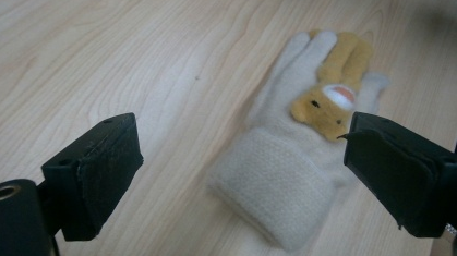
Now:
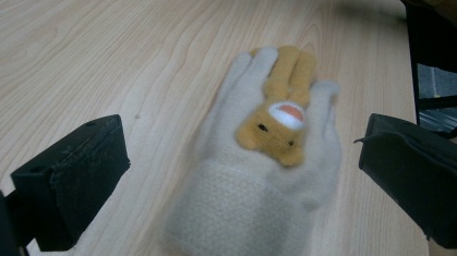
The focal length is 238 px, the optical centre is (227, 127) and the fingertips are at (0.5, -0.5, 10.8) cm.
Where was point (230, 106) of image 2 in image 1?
[285, 84]
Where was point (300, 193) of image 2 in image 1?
[332, 171]
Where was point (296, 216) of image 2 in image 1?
[324, 188]
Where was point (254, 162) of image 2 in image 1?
[300, 136]
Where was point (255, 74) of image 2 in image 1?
[311, 58]
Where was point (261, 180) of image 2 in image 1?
[302, 153]
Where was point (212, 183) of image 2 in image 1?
[261, 148]
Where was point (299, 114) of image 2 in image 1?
[351, 97]
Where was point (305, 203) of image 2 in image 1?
[335, 180]
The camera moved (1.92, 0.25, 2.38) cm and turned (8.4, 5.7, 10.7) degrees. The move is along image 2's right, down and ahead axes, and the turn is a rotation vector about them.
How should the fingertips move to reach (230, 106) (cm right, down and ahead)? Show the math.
In image 1: (285, 84)
Lens distortion: small
Corrected for the turn = (285, 84) rotated by (-8.4, -5.7, -10.7) degrees = (254, 112)
Disparity in x = 254 - 230 = 24 px
Pixels from centre = 254 - 227 = 27 px
Depth = (focal length × move right - pixels from centre × move ahead) / disparity = (238 × 1.92 - 27 × 2.38) / 24 = (456.96 - 64.26) / 24 = 392.7 / 24 = 16.4 cm
Right of the camera = (x - centre x) × depth / focal length = (230 - 227) × 16.4 / 238 = 0.2 cm
Down from the camera = (y - centre y) × depth / focal length = (106 - 127) × 16.4 / 238 = -1.4 cm
From the fingertips = (right, down, depth) - fingertips = (0.2, -1.4, 16.4) - (0.5, -0.5, 10.8) = (-0.3, -0.9, 5.6) cm
Between the fingers? no
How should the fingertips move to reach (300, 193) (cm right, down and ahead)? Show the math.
In image 1: (332, 171)
Lens distortion: small
Corrected for the turn = (332, 171) rotated by (-8.4, -5.7, -10.7) degrees = (317, 187)
Disparity in x = 317 - 300 = 17 px
Pixels from centre = 317 - 227 = 90 px
Depth = (focal length × move right - pixels from centre × move ahead) / disparity = (238 × 1.92 - 90 × 2.38) / 17 = (456.96 - 214.2) / 17 = 242.76 / 17 = 14.3 cm
Right of the camera = (x - centre x) × depth / focal length = (300 - 227) × 14.3 / 238 = 4.4 cm
Down from the camera = (y - centre y) × depth / focal length = (193 - 127) × 14.3 / 238 = 4.0 cm
From the fingertips = (right, down, depth) - fingertips = (4.4, 4.0, 14.3) - (0.5, -0.5, 10.8) = (3.9, 4.5, 3.5) cm
Between the fingers? no
